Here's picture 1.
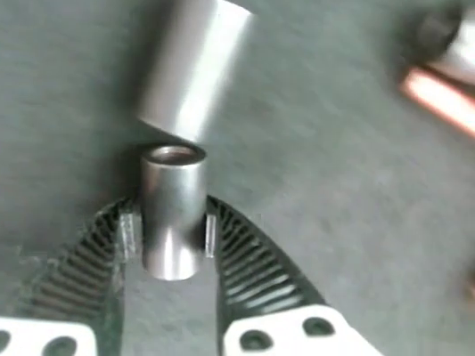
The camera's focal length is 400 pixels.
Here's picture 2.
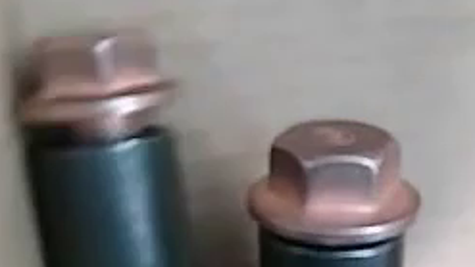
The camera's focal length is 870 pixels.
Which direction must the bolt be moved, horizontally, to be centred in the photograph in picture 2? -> right
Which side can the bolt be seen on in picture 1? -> right
